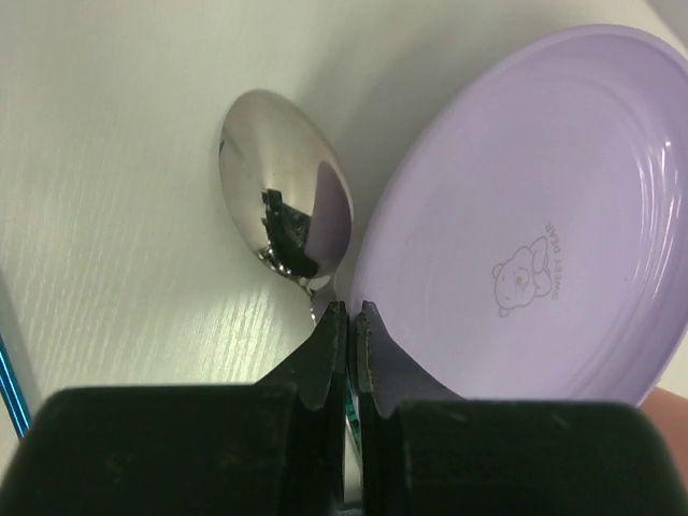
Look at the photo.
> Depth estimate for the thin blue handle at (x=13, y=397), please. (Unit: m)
Looks like 0.127 m.
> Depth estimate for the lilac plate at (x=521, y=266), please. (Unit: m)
Looks like 0.183 m.
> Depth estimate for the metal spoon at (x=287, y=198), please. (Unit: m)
Looks like 0.143 m.
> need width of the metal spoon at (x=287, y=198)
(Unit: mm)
Something like 41 mm.
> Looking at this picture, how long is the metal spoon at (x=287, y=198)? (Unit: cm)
I'd guess 7.5 cm.
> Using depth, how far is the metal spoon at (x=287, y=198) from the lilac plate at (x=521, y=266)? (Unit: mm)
107 mm
